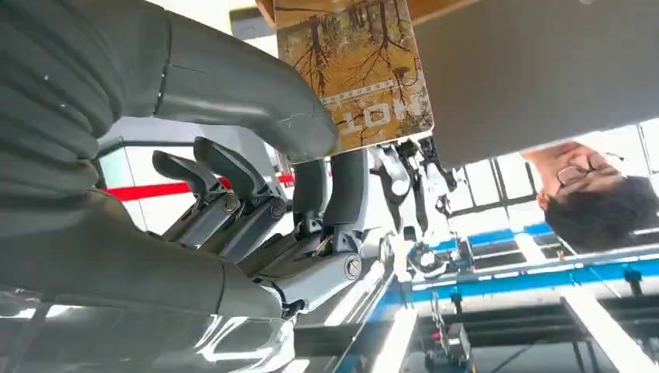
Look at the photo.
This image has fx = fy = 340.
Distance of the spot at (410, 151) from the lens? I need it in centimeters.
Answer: 212 cm
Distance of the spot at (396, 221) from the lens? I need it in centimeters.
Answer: 202 cm
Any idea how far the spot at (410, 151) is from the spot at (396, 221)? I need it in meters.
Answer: 0.46 m
